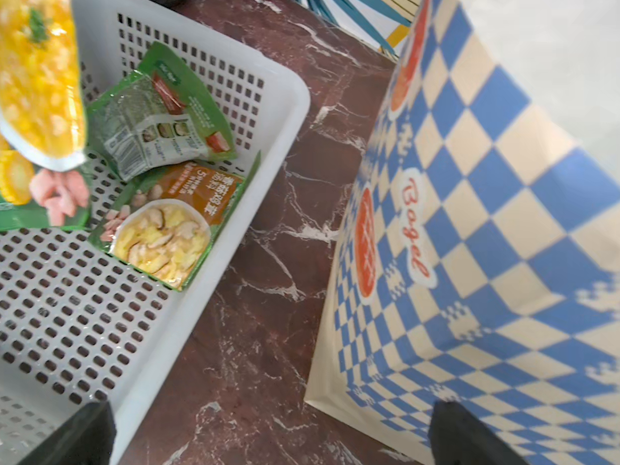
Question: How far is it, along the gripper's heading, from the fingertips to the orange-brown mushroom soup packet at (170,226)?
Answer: Approximately 218mm.

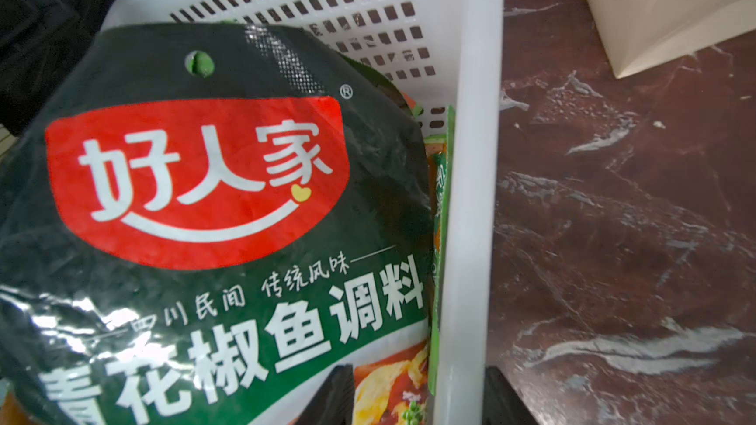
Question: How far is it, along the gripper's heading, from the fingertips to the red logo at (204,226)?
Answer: Approximately 18mm.

